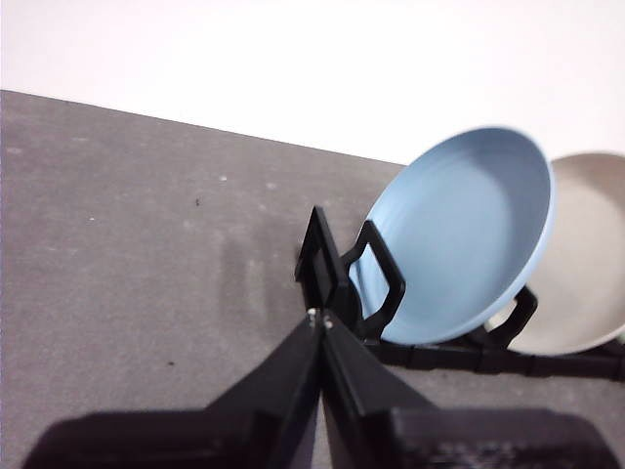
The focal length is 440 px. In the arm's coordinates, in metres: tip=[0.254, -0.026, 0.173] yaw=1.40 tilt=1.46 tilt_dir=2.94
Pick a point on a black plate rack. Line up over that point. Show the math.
Black plate rack: pixel (480, 352)
Spot straight below the gripper: below the picture
Offset right in the picture ≈ 0.181 m
Offset up in the picture ≈ 0.192 m
Picture right, in the arm's axes = (cos(yaw), sin(yaw)) = (cos(1.40), sin(1.40)) = (0.170, 0.985)
Picture up, in the arm's axes = (-sin(yaw), cos(yaw)) = (-0.985, 0.170)
Move = offset right × picture right + offset up × picture up = 0.181 × (0.170, 0.985) + 0.192 × (-0.985, 0.170) = (-0.158, 0.211) m
Target = tip + move = (0.254, -0.026) + (-0.158, 0.211) = (0.096, 0.185) m
Length of the move = √((-0.158)² + 0.211²) = 0.264 m
Lined up already (within 0.02 m)? 0.264 ≥ 0.02, so no
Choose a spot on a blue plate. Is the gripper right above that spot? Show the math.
Blue plate: pixel (463, 219)
Spot straight below the gripper: below the picture
Offset right in the picture ≈ 0.142 m
Offset up in the picture ≈ 0.248 m
Picture right, in the arm's axes = (cos(yaw), sin(yaw)) = (cos(1.40), sin(1.40)) = (0.170, 0.985)
Picture up, in the arm's axes = (-sin(yaw), cos(yaw)) = (-0.985, 0.170)
Move = offset right × picture right + offset up × picture up = 0.142 × (0.170, 0.985) + 0.248 × (-0.985, 0.170) = (-0.220, 0.182) m
Target = tip + move = (0.254, -0.026) + (-0.220, 0.182) = (0.034, 0.156) m
Length of the move = √((-0.220)² + 0.182²) = 0.286 m
Lined up (within 0.02 m)? 0.286 ≥ 0.02, so no
